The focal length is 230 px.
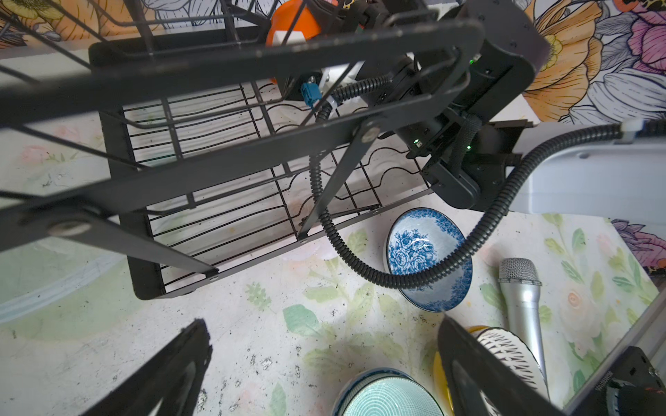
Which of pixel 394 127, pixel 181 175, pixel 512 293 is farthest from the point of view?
pixel 512 293

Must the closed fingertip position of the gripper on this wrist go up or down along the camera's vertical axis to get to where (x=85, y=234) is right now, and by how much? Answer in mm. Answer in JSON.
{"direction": "up", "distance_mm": 40}

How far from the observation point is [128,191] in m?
0.07

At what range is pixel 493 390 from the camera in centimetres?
6.8

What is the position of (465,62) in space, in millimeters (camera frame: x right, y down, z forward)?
(57, -52, 94)

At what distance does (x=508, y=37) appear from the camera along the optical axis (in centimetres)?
15.0

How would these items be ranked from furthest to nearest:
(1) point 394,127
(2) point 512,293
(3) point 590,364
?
(3) point 590,364 → (2) point 512,293 → (1) point 394,127

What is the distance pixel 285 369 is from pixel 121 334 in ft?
0.58

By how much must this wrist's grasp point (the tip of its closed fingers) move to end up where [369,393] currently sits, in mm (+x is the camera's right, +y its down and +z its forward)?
(43, 119, 125)

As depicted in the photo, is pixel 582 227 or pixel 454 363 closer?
pixel 454 363

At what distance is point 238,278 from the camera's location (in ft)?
0.94

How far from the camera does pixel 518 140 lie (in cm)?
19.2

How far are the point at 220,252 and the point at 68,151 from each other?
220 millimetres

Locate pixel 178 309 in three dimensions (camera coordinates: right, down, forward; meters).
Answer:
(-0.165, 0.115, 0.262)

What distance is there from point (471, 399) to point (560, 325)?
442mm

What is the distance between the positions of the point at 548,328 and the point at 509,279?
112 millimetres

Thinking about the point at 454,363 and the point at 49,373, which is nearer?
the point at 454,363

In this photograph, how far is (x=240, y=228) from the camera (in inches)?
11.89

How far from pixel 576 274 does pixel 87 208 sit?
614mm

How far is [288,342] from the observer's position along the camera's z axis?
0.28 metres

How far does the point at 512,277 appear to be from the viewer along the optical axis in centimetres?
33.3

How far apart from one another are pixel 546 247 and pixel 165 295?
567 mm

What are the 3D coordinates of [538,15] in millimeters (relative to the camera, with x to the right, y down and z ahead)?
(468, -377, 510)

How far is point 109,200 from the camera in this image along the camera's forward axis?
73 mm

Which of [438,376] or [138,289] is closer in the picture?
[138,289]

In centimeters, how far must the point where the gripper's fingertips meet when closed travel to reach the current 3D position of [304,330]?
21.5

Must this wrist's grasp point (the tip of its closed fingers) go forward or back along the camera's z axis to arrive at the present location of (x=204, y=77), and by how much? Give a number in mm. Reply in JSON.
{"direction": "back", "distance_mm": 39}
